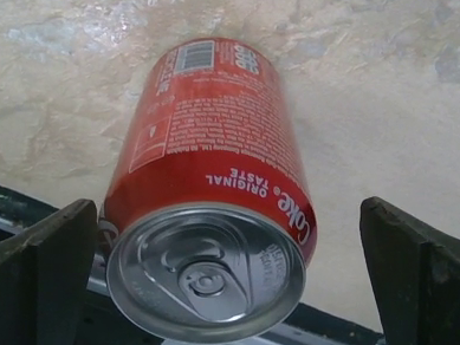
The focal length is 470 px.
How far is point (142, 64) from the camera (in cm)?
21.4
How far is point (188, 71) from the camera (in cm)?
16.9
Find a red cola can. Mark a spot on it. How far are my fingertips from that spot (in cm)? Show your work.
Where the fingertips would meet: at (227, 205), depth ≈ 15.0 cm
Red cola can: at (208, 217), depth ≈ 11.7 cm
Ahead = object depth − fingertip depth = 11.7 − 15.0 = -3.3 cm
Right of the fingertips ≈ -0.5 cm
Down from the fingertips ≈ 0.0 cm
Straight-line distance = √(ahead² + right² + down²) = √((-3.3)² + (-0.5)² + 0.0²) = 3.3 cm
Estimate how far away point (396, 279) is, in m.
0.116
